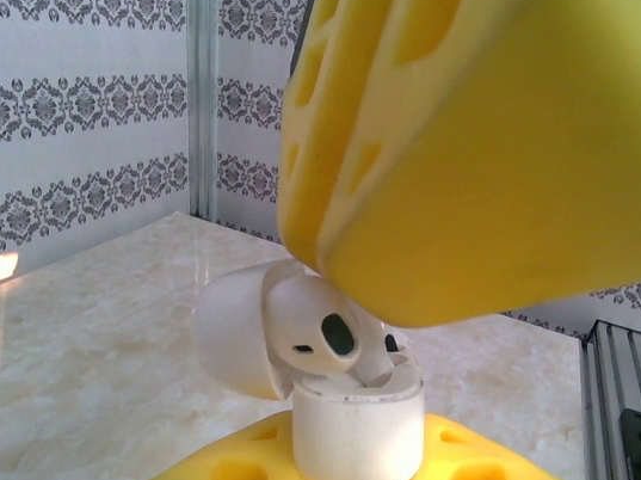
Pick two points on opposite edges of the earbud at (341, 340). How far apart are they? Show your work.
Real span ≈ 2.2 cm
Edge pixels: (265, 302), (392, 365)
Span in pixels = √((392 - 265)² + (365 - 302)²) = 142 px
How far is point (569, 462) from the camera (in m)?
0.457
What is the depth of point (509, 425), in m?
0.491
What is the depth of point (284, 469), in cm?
7.1
